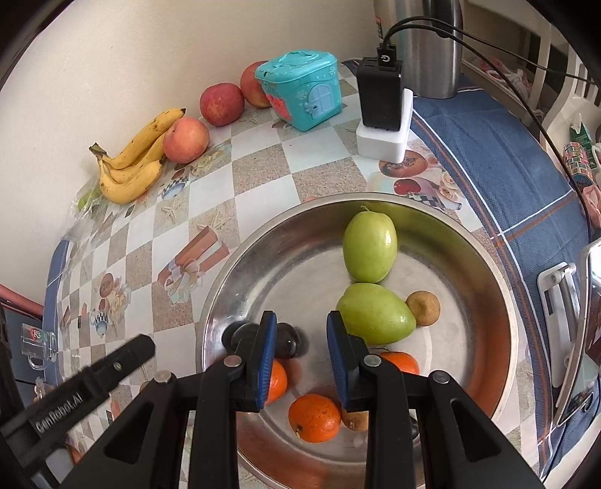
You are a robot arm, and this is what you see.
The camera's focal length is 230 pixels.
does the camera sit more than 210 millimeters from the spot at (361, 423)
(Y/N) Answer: N
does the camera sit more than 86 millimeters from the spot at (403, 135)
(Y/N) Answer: Y
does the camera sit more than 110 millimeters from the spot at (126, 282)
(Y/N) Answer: Y
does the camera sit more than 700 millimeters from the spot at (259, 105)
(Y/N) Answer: N
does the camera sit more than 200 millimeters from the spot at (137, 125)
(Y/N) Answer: Y
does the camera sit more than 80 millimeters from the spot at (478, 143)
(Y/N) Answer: Y
